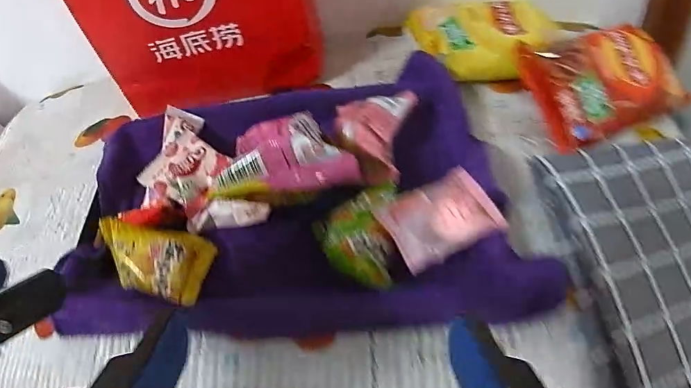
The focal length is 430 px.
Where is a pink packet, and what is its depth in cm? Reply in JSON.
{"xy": [435, 221], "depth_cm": 27.0}
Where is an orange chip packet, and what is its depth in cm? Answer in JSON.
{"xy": [597, 83], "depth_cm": 32.0}
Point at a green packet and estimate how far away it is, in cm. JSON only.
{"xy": [358, 246], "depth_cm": 26.5}
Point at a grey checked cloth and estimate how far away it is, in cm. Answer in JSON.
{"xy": [678, 228], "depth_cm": 24.8}
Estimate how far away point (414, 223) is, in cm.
27.1
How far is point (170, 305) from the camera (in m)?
0.276
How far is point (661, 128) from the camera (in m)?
0.337
